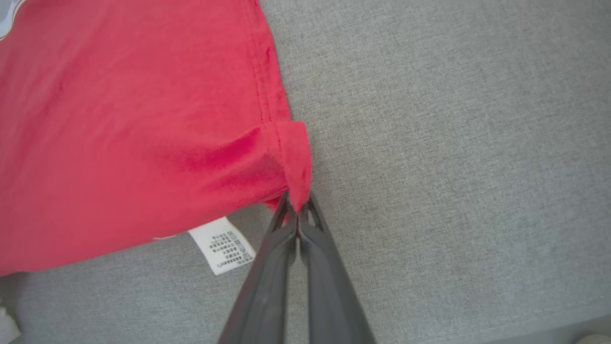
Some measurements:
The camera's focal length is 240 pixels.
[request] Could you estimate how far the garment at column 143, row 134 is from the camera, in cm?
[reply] That's 16.3 cm.
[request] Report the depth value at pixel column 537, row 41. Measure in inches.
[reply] I'd estimate 5.4 in.
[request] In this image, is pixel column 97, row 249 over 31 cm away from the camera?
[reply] No
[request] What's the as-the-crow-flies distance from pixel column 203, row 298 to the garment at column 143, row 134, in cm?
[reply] 12.2 cm or so.
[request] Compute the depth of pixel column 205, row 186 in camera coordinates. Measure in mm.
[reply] Maybe 151 mm.
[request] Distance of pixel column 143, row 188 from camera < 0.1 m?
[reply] No
